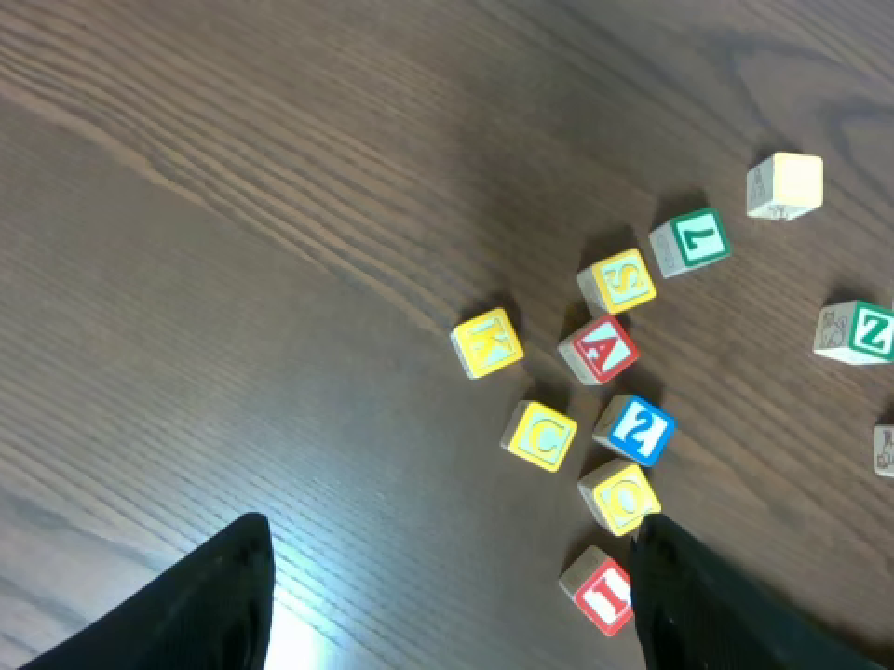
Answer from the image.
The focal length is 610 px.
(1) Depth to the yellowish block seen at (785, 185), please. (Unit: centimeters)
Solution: 35.2cm
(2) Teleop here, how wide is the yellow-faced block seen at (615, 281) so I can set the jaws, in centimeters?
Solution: 3.7cm
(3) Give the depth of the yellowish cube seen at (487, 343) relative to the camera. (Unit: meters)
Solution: 0.329m
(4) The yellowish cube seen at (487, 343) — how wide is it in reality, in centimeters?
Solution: 3.3cm
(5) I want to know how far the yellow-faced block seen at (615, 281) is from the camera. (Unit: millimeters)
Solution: 338mm
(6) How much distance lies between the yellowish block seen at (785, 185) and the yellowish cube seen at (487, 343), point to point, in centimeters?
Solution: 20.0cm
